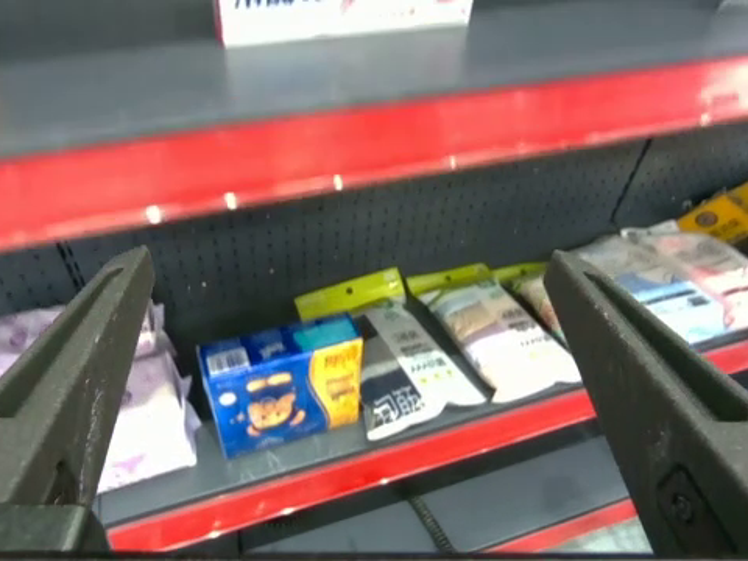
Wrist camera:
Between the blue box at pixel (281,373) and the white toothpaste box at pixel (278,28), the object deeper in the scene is the blue box.
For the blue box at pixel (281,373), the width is 0.16 m.
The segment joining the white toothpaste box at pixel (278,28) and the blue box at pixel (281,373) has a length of 0.31 m.
